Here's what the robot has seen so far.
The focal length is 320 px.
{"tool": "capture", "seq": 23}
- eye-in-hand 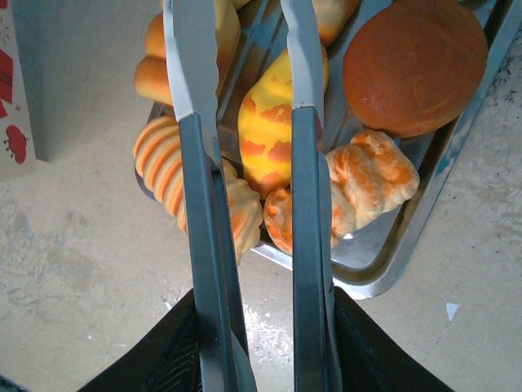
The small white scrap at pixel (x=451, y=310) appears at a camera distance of twenty-four centimetres.
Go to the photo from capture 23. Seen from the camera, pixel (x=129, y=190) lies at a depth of thirty-three centimetres.
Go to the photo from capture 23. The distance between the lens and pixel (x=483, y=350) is twenty-three centimetres.
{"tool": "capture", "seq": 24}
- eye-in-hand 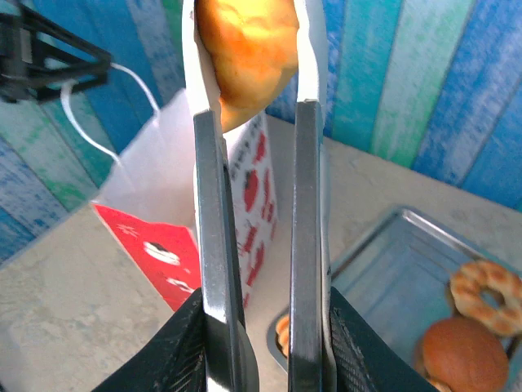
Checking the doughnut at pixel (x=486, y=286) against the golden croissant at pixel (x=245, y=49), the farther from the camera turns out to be the doughnut.
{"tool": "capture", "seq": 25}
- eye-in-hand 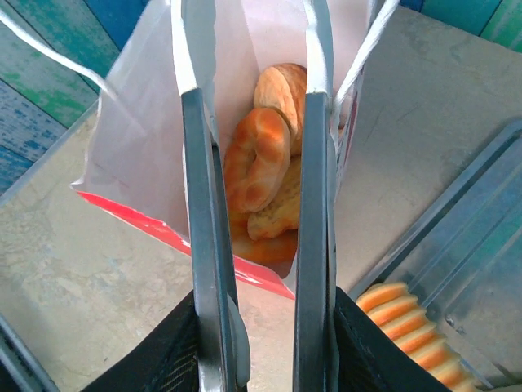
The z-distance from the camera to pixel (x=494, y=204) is thirty-seven centimetres.
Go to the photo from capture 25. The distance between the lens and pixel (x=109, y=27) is fifty-two centimetres.
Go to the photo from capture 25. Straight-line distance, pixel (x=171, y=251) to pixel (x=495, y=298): thirty-eight centimetres.
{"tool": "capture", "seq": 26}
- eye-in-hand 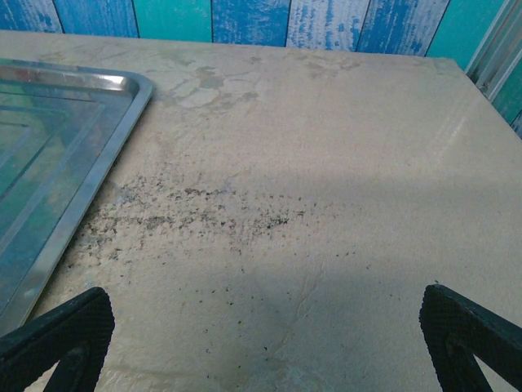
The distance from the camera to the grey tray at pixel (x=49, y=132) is twenty-seven centimetres.
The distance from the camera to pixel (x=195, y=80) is thirty-four centimetres.
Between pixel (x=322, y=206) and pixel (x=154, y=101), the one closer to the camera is pixel (x=322, y=206).
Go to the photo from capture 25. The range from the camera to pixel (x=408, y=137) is forty-two centimetres.
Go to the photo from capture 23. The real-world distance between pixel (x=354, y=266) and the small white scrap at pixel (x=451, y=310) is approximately eight centimetres.
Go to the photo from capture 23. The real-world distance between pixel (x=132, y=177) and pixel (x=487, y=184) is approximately thirty-one centimetres.
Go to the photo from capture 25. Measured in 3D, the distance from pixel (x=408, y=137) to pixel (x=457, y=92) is ten centimetres.
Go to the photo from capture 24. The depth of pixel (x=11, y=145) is fifty-seven centimetres.
